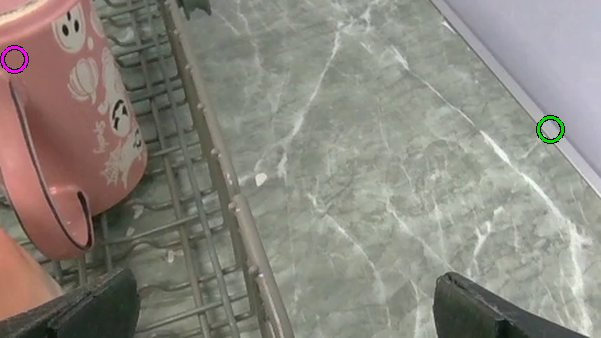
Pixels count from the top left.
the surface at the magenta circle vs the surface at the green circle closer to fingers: the surface at the magenta circle
